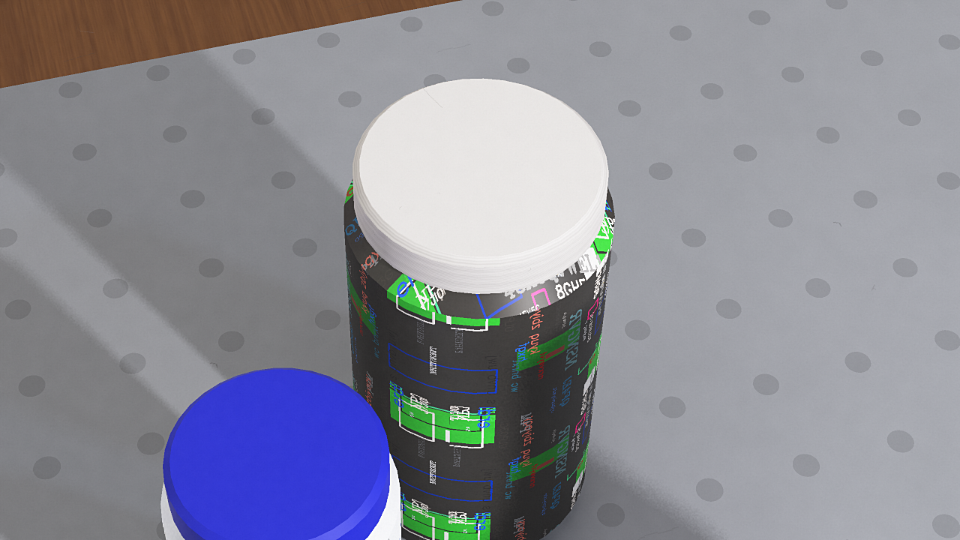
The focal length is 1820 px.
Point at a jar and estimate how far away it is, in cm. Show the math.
Position in the image: (480, 302)
Opposite edges: (349, 309), (604, 309)
Size in pixels = 604 - 349 = 255 px
Actual size ≈ 7.4 cm
Depth = focal length · actual size / size in pixels = 1820 · 7.4 / 255 = 52.8 cm
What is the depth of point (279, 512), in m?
0.47
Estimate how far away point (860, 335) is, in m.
0.66
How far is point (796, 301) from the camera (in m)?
0.67
